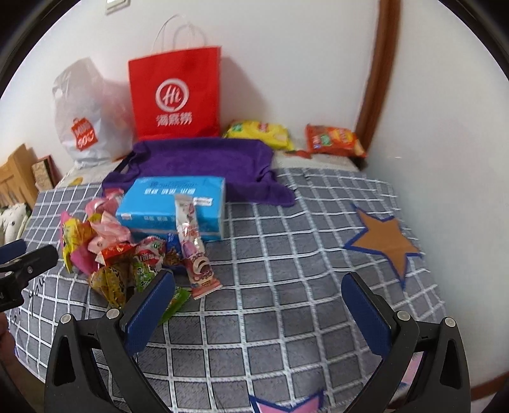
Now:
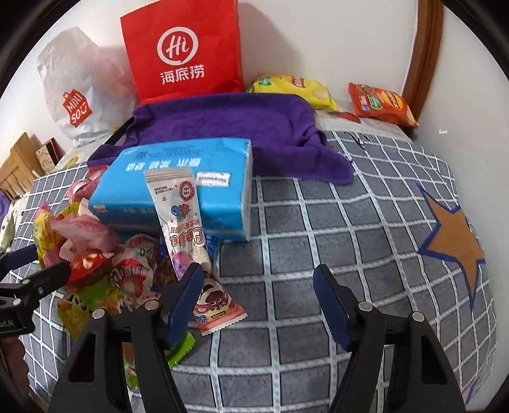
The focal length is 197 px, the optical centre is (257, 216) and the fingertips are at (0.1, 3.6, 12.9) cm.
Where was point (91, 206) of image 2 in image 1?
[118, 215]
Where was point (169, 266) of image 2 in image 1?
[175, 253]
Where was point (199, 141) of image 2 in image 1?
[192, 178]
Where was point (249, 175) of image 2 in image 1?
[223, 201]
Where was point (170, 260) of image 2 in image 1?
[178, 248]
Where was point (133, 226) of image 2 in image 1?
[148, 230]
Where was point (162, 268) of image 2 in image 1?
[169, 255]
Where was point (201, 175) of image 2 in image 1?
[196, 199]
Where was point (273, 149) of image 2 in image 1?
[239, 184]
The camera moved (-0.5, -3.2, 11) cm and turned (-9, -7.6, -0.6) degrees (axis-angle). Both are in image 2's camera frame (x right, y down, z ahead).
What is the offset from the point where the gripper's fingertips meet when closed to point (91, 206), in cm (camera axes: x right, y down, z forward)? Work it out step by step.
Same point in image 1: (118, 215)
Lens distortion: too large to triangulate
Depth ≈ 13.6 cm
Right of the camera ≈ -15.7 cm
Down from the camera ≈ -0.9 cm
Offset = (right, down, depth) − fingertips = (-15.7, -0.9, 13.6) − (0.1, 3.6, 12.9) = (-15.8, -4.5, 0.7) cm
Between the fingers? no
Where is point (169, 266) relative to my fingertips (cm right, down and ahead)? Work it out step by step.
Same point in image 1: (175, 253)
Lens distortion: small
Corrected for the turn = (175, 253) rotated by (9, 7.6, 0.6) degrees = (205, 220)
Disparity in y = 220 − 266 = -46 px
Pixels from centre = 220 − 216 = 4 px
Depth = (focal length × move down − pixels from centre × move ahead) ÷ disparity = (197 × (-3.2) − 4 × 11) ÷ (-46) = (-630.4 − 44) ÷ (-46) = -674.4 ÷ (-46) = 14.7 cm
Right of the camera ≈ -7.3 cm
Down from the camera ≈ 4.1 cm
Offset = (right, down, depth) − fingertips = (-7.3, 4.1, 14.7) − (0.1, 3.6, 12.9) = (-7.4, 0.5, 1.8) cm
Between the fingers? no
